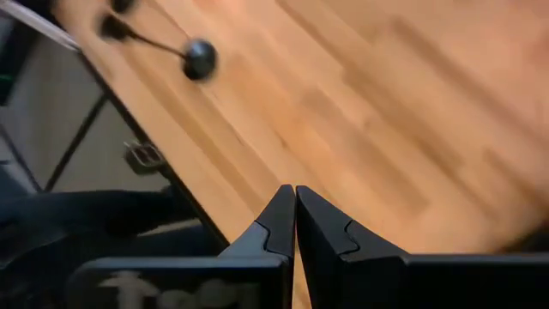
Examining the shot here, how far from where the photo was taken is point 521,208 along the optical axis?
12.14 inches

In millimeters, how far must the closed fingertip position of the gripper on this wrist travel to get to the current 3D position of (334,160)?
289

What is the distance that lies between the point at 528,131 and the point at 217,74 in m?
0.412

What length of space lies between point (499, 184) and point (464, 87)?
4.64 inches

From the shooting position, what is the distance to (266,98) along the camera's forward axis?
421 mm

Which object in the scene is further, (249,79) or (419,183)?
(249,79)

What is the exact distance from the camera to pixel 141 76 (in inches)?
20.38

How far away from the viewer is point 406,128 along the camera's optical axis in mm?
349

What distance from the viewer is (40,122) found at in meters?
2.006

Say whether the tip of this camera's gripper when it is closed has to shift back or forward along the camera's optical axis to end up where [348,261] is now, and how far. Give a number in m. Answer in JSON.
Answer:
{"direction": "back", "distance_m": 0.052}

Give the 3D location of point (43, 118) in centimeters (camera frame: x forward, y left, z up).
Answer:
(198.8, 165.2, 24.8)

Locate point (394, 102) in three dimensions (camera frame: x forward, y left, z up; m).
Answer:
(0.352, -0.153, 0.064)

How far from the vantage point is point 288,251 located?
0.060 meters

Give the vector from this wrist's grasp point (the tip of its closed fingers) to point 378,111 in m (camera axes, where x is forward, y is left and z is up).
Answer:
(0.251, -0.126, 0.073)

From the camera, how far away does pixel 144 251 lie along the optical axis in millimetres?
690

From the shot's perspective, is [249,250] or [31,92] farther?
[31,92]

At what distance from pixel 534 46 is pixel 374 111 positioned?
0.172 metres

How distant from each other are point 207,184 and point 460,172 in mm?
367

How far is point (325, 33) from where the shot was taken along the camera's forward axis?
0.380m

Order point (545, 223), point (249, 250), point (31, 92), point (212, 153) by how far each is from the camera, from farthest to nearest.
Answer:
point (31, 92) > point (212, 153) > point (545, 223) > point (249, 250)

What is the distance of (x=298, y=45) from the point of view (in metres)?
0.395

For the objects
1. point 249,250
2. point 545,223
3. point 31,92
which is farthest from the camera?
point 31,92

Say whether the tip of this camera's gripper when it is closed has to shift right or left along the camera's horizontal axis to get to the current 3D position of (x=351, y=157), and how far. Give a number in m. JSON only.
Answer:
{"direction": "right", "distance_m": 0.095}

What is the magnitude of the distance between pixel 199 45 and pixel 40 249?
0.517 meters

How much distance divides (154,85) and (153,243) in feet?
1.413

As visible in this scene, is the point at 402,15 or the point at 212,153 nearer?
the point at 402,15

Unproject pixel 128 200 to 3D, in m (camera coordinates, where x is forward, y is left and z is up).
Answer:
(0.834, 0.435, -0.141)
